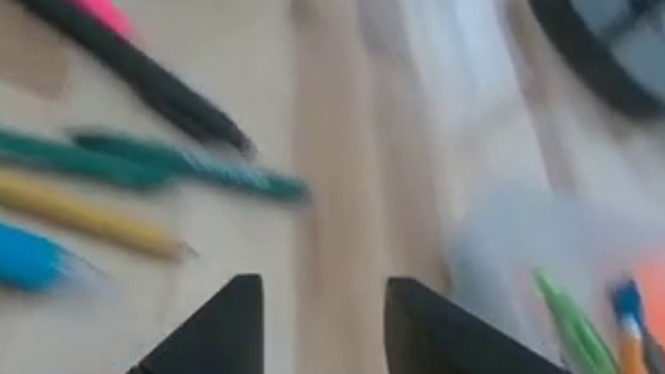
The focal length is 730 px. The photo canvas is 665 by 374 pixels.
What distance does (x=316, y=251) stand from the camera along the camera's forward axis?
25.6 cm

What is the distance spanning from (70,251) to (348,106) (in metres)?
0.159

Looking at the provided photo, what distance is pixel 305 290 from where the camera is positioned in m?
0.242

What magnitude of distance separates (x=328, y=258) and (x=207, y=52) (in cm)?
9.1

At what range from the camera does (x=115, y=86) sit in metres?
0.234

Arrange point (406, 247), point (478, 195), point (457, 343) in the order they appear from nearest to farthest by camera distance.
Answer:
1. point (457, 343)
2. point (406, 247)
3. point (478, 195)

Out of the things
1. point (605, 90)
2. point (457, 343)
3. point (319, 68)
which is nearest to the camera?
point (457, 343)

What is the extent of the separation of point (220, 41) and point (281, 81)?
30 millimetres

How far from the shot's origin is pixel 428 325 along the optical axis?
0.292ft

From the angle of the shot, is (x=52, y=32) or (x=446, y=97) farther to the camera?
(x=446, y=97)

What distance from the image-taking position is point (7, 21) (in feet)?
0.716

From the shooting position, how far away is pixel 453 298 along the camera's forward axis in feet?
0.962

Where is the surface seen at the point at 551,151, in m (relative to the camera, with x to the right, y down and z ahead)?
(0.125, -0.021, 0.437)

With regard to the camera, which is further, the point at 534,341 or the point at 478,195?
the point at 478,195

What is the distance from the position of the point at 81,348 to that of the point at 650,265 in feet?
0.908

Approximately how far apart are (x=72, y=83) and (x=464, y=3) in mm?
313

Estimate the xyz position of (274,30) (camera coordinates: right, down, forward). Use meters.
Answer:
(-0.026, -0.068, 0.314)

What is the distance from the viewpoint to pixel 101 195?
20.6 cm

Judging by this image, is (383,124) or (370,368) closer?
(370,368)

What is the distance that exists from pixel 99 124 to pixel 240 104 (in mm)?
65

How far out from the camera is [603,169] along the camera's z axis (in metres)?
0.474

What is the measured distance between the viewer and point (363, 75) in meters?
0.343

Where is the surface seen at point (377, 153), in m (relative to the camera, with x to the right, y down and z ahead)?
(0.018, -0.014, 0.314)
